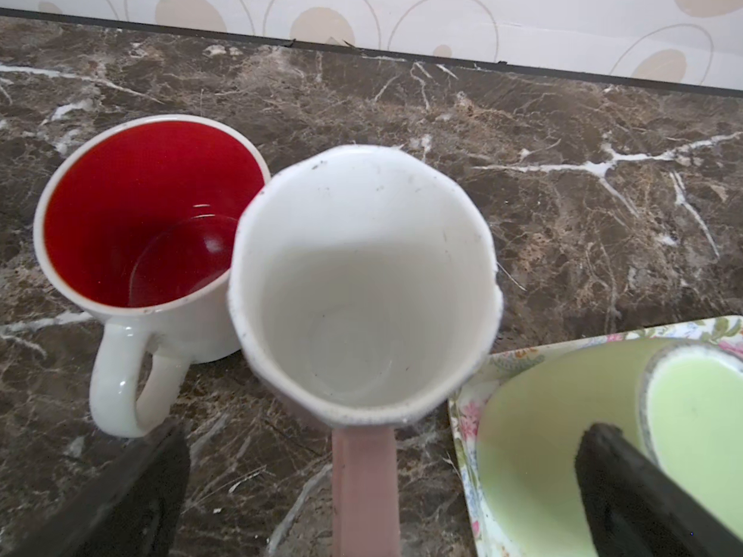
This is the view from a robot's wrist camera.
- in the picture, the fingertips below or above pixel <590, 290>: below
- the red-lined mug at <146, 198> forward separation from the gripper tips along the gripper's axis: 114 mm
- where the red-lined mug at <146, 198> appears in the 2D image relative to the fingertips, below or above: above
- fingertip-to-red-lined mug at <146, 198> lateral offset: 113 mm to the left
